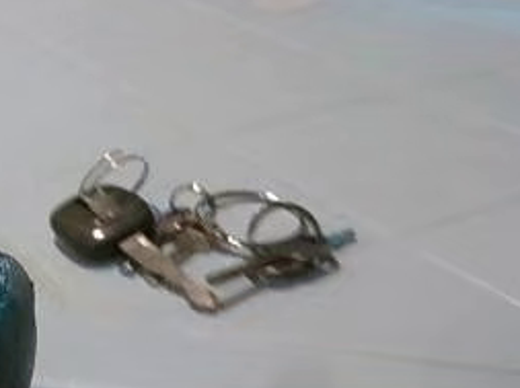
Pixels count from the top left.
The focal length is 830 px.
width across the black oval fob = 3.2 centimeters
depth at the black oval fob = 28.8 centimeters
